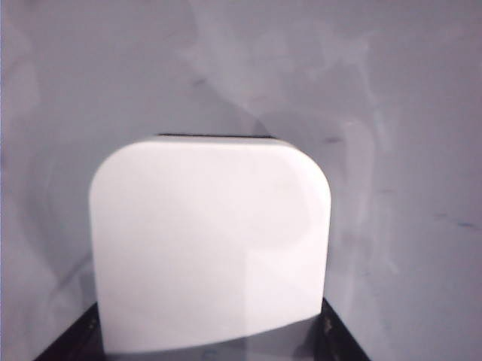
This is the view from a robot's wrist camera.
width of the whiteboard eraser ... 6.2 centimeters
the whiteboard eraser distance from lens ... 9.0 centimeters
